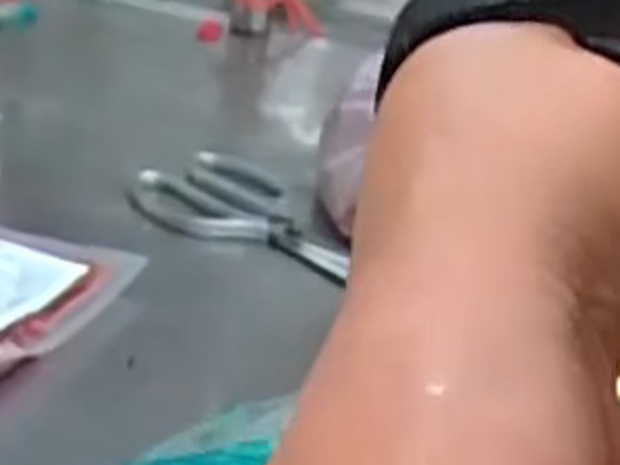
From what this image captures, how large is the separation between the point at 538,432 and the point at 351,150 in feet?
2.596

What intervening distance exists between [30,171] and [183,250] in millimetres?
169

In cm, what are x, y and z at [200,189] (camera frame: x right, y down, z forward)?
(-7.9, -3.1, 94.9)

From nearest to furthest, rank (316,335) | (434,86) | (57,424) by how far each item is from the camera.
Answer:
(434,86) < (57,424) < (316,335)

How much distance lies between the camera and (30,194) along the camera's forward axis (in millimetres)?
997

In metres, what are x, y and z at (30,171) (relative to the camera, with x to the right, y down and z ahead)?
(-0.213, -0.046, 0.996)

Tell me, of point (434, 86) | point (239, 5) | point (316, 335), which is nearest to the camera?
point (434, 86)

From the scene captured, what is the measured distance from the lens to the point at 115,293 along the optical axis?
0.791m

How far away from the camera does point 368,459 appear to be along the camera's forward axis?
162mm

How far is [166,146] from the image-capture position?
1175 millimetres

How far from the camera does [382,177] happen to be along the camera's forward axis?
22.0 cm

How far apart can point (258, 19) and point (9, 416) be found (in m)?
0.669

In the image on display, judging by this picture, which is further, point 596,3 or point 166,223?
point 166,223

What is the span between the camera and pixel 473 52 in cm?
22.4

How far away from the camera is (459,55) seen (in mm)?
225

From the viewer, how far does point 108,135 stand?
3.794 feet

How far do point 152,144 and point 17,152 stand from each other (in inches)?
7.70

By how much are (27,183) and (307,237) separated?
9.47 inches

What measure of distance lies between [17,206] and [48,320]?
279 mm

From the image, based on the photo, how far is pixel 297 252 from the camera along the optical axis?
0.887 m

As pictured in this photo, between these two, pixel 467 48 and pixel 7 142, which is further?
pixel 7 142

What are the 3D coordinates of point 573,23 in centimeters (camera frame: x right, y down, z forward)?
(4.5, -3.5, 22.8)

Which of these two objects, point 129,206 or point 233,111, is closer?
point 129,206
